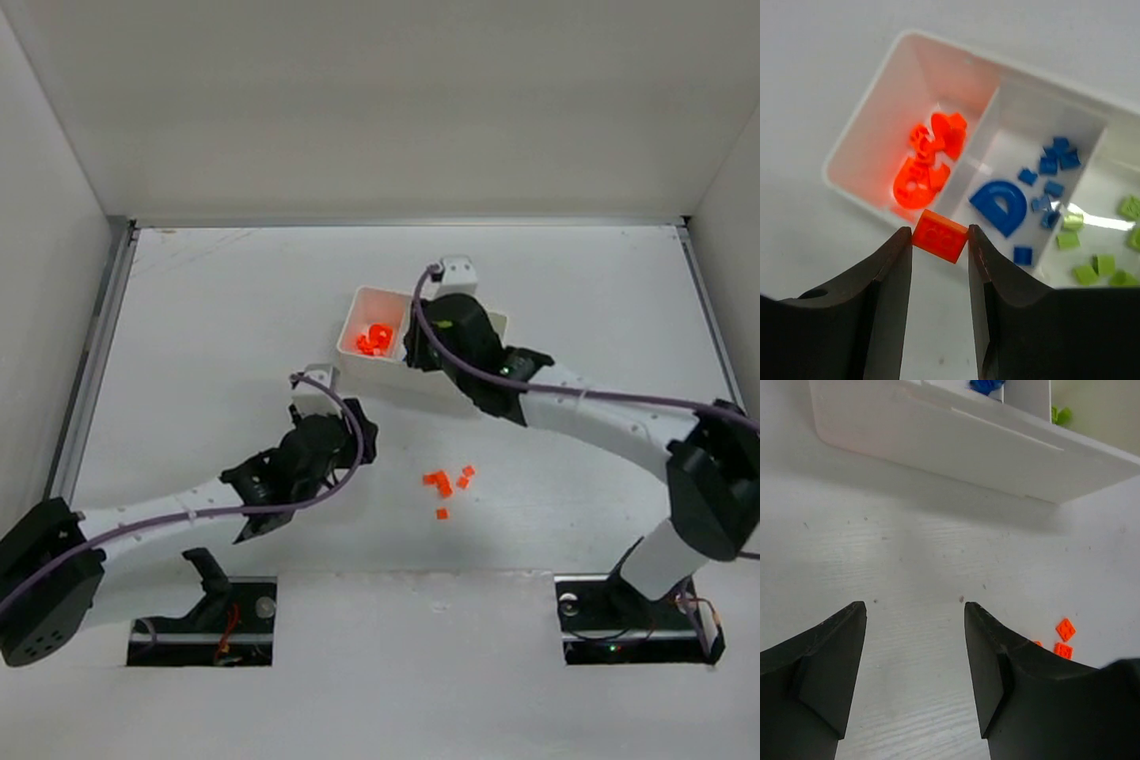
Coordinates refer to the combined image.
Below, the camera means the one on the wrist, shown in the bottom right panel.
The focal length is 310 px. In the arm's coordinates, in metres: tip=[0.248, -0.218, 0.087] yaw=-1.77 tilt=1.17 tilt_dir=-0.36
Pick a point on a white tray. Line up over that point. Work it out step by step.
White tray: at (937, 439)
Spot straight below the gripper: (882, 622)
Gap right in the image: about 0.023 m
Gap up in the image: about 0.122 m
Image right, in the arm's axes = (cos(yaw), sin(yaw)) = (cos(-1.77), sin(-1.77)) = (-0.198, -0.980)
Image up, in the arm's axes = (-sin(yaw), cos(yaw)) = (0.980, -0.198)
Move = gap right * image right + gap up * image up = 0.023 * (-0.198, -0.980) + 0.122 * (0.980, -0.198) = (0.115, -0.047) m
Target = tip + move = (0.248, -0.218) + (0.115, -0.047) = (0.363, -0.265) m
Length of the move = sqrt(0.115^2 + (-0.047)^2) = 0.124 m
Lined up to begin with (within 0.02 m)? 0.124 >= 0.02, so no
